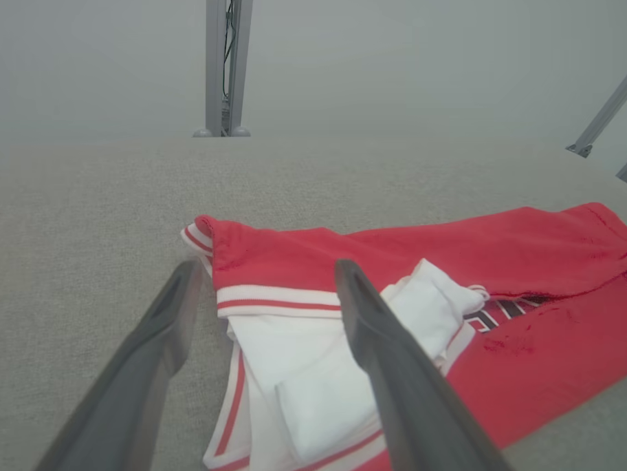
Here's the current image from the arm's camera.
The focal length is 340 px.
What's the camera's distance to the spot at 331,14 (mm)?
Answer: 589 millimetres, roughly.
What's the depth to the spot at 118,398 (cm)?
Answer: Estimated at 5.7 centimetres.
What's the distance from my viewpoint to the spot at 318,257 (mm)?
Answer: Close to 212 millimetres.
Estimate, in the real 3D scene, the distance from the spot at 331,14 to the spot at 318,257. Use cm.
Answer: 54.4 centimetres or so.
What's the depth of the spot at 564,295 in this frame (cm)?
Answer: 25.7 centimetres, roughly.
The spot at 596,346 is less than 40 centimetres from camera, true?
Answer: Yes.
